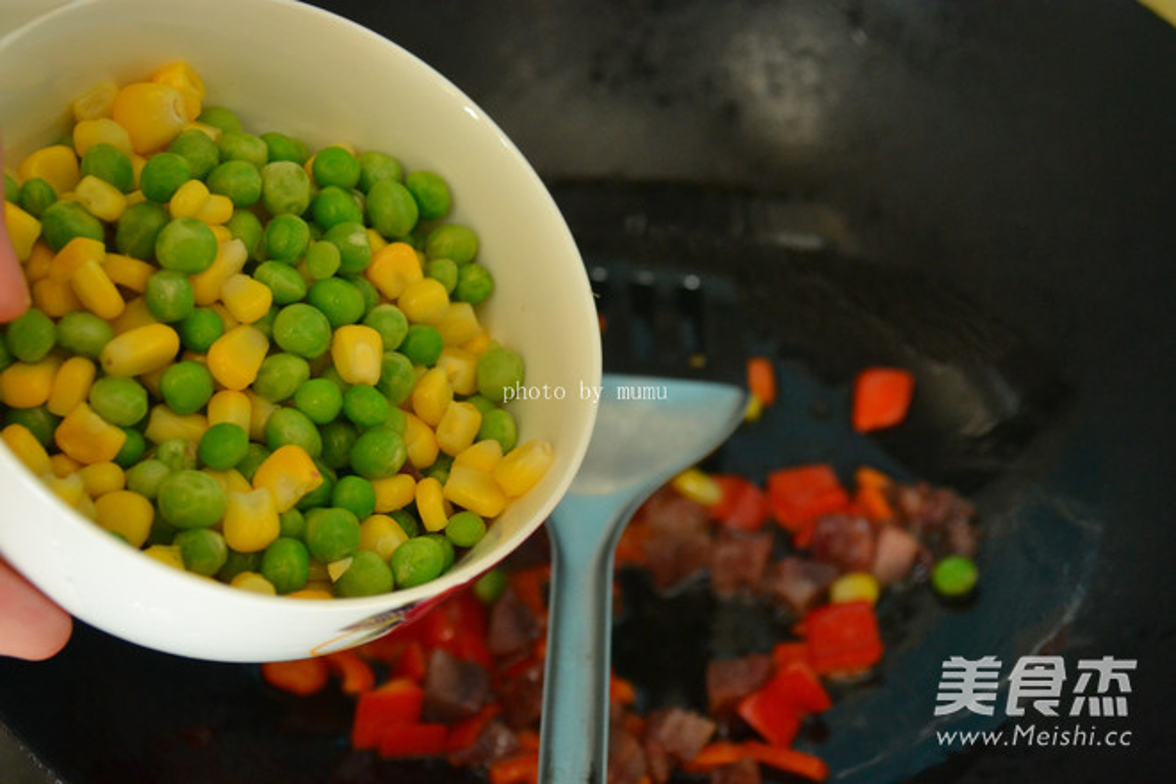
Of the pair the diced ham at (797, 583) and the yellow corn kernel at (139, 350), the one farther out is the diced ham.
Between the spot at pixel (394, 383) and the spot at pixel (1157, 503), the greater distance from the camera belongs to the spot at pixel (1157, 503).
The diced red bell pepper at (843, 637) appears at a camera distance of 0.287 m.
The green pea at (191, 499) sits 0.214 m from the camera.
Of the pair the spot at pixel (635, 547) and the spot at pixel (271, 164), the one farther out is the spot at pixel (635, 547).
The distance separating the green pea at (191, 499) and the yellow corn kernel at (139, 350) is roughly 0.023 m.
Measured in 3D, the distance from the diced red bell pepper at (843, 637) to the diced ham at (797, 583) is 0.013 m.
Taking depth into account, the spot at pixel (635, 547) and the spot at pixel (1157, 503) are 0.098 m apart.
